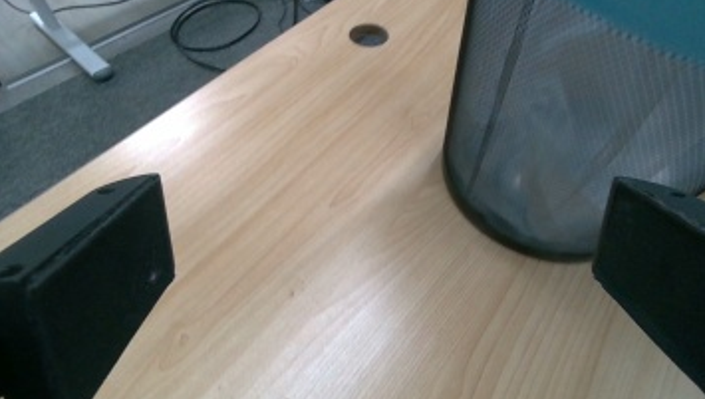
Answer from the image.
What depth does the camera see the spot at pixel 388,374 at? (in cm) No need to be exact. Its depth is about 30 centimeters.
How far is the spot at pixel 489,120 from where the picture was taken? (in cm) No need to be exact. That's 29 centimeters.
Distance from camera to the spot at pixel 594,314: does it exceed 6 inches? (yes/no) Yes.
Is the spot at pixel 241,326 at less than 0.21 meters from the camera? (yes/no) No.
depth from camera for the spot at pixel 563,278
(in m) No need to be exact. It's 0.34 meters away.
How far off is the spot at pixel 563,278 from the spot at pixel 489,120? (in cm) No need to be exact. Just about 15 centimeters.
